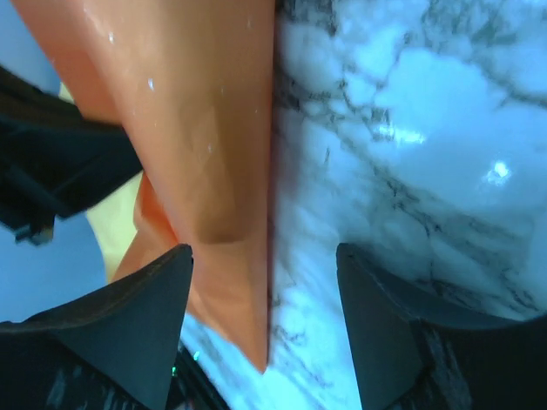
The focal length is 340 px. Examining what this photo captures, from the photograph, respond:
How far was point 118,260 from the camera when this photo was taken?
342 mm

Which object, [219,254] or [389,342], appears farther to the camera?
[219,254]

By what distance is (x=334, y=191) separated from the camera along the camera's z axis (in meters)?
0.142

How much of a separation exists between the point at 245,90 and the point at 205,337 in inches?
11.31

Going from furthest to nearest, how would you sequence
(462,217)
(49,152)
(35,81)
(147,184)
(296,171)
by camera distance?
(35,81) > (147,184) > (49,152) > (296,171) > (462,217)

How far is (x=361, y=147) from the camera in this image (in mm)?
124

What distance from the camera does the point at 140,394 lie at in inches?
3.61

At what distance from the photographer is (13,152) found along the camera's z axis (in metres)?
0.178

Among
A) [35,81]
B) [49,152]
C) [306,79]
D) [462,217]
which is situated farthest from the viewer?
[35,81]

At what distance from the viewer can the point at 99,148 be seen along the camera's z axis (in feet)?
0.664

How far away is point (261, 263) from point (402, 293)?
0.334 feet

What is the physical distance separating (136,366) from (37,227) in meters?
0.151

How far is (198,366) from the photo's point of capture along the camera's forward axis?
15.85 inches

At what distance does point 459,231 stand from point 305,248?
0.078m

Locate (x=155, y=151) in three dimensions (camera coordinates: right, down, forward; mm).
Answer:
(-47, -21, 137)

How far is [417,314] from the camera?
7.1 centimetres

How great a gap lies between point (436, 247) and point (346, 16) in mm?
83

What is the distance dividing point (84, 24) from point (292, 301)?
161 mm

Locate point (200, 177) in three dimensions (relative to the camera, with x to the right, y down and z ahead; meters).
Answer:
(-0.030, -0.011, 0.140)

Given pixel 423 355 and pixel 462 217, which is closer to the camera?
pixel 423 355

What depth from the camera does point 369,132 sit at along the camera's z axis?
0.394 ft

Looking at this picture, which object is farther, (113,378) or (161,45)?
(161,45)

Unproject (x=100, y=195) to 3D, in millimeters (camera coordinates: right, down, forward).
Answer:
(-112, -6, 222)
